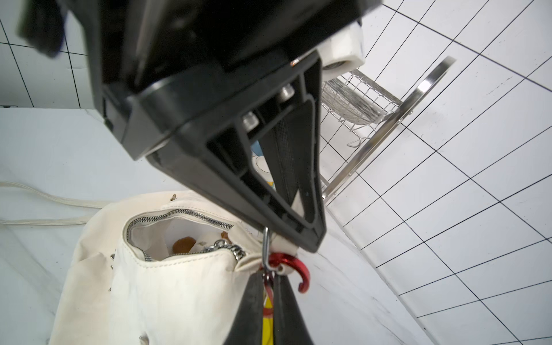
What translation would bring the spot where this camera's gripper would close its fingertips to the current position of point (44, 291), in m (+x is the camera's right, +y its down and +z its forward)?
(-0.297, 0.097, 0.159)

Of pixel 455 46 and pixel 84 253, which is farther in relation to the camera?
pixel 455 46

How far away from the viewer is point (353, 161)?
31.6cm

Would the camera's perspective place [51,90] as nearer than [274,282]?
No

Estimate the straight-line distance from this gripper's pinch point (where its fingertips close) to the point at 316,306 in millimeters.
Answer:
374

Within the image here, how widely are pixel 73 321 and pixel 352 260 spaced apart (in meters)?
0.539

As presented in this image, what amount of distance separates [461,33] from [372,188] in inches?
13.44

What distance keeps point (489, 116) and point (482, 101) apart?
0.095ft

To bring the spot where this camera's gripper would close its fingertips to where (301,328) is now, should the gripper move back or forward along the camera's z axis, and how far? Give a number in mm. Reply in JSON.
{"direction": "back", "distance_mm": 34}

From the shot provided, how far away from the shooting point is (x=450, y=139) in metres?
0.407

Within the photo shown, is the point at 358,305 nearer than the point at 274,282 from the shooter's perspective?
No

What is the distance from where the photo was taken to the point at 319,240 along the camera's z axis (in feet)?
0.333

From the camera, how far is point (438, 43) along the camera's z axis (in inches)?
15.50

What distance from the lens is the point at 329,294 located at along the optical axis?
0.421 metres

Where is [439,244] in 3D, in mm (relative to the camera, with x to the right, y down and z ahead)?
(398, 155, 447)

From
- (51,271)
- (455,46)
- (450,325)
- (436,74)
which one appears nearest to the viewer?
(436,74)

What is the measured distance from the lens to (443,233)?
43.9 cm

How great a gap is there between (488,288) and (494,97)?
0.356 metres

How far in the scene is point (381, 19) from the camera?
1.477ft

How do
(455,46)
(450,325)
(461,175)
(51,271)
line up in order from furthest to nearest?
(450,325), (461,175), (455,46), (51,271)

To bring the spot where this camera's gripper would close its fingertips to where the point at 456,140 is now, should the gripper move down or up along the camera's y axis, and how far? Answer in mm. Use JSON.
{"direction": "up", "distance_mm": 114}

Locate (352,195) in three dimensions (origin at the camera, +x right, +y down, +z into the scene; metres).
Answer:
(0.251, 0.063, 0.576)

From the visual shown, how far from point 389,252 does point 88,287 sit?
0.631m

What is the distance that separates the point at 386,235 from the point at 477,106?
328mm

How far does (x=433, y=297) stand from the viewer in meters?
0.466

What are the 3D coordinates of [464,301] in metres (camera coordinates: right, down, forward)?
(0.434, 0.266, 0.426)

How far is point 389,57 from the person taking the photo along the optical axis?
0.453 metres
